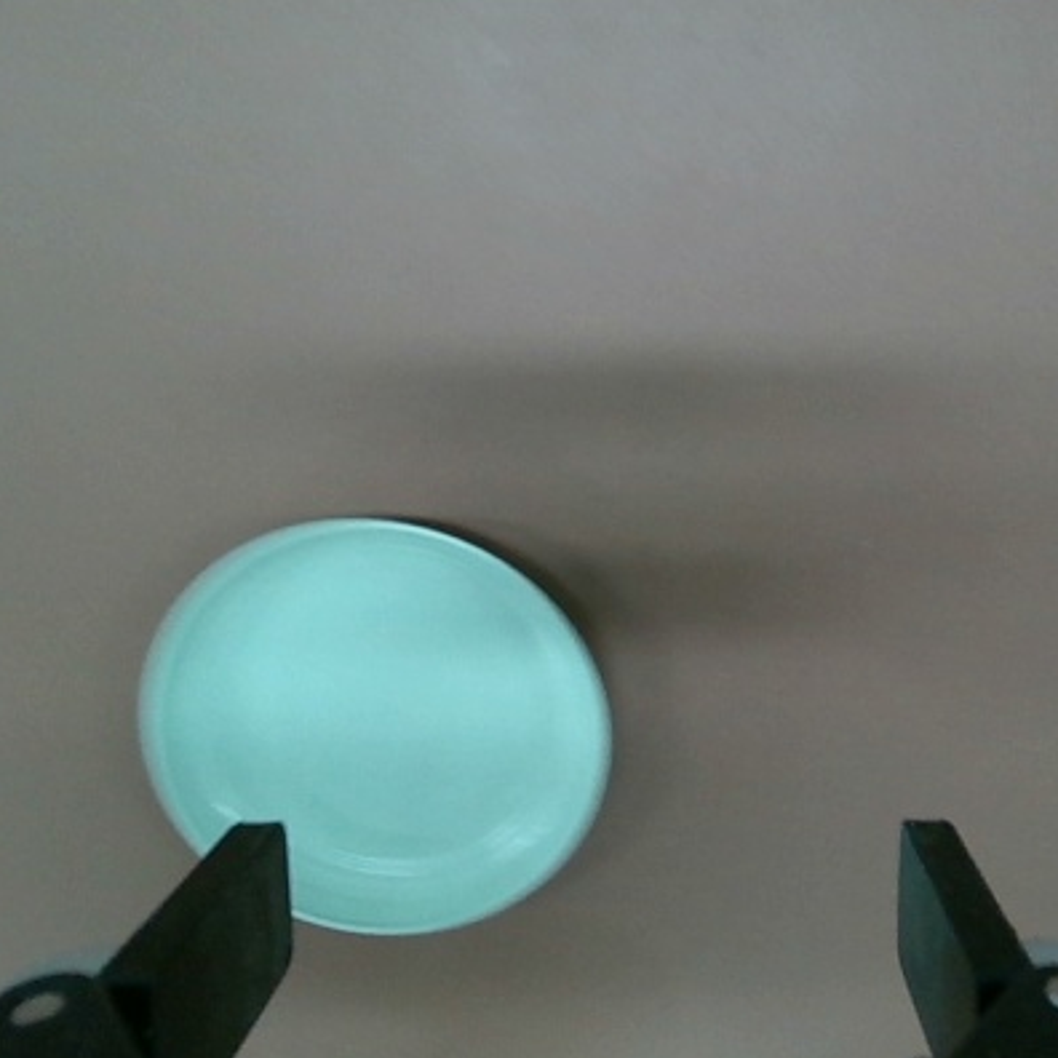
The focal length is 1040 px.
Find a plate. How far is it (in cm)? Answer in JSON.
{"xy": [362, 682], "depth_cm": 46.2}
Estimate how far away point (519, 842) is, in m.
0.472
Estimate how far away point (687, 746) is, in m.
0.480
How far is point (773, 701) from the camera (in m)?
0.476
